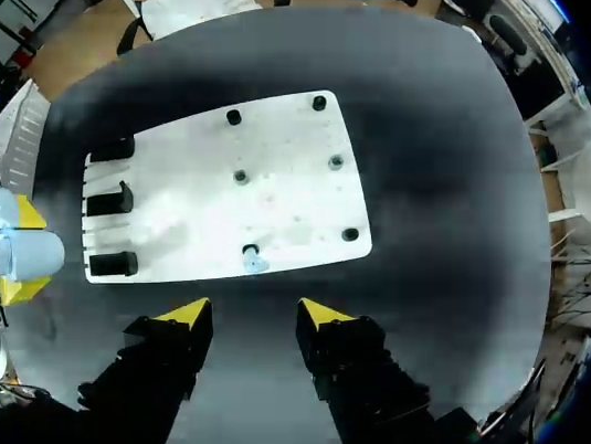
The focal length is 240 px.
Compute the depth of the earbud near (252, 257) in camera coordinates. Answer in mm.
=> 168 mm.
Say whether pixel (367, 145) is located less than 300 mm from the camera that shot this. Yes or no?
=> Yes.
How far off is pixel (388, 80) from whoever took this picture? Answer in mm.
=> 218 mm.
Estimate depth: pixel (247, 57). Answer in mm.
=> 217 mm.
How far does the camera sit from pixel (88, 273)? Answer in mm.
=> 179 mm.
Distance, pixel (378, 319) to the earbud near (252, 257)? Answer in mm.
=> 127 mm.
